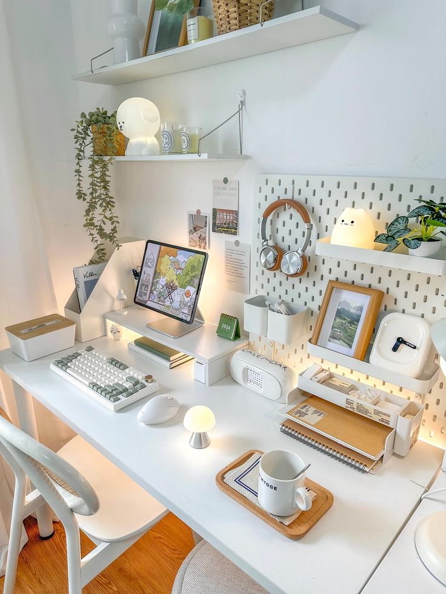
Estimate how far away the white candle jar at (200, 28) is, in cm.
123.7
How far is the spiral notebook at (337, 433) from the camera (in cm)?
111.0
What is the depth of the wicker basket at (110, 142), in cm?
159.7
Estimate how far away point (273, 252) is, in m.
1.29
